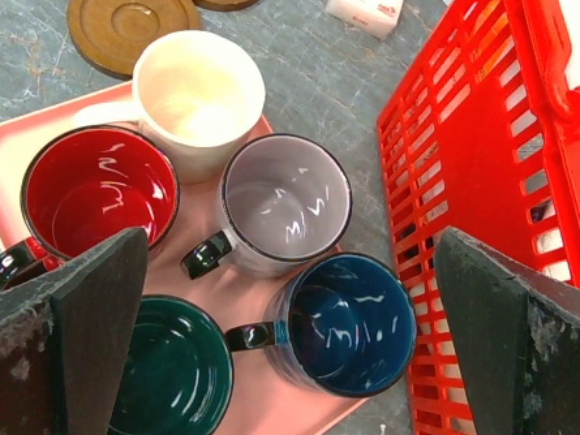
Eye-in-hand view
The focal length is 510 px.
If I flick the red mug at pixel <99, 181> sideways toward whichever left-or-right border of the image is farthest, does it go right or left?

right

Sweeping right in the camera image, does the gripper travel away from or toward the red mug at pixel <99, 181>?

away from

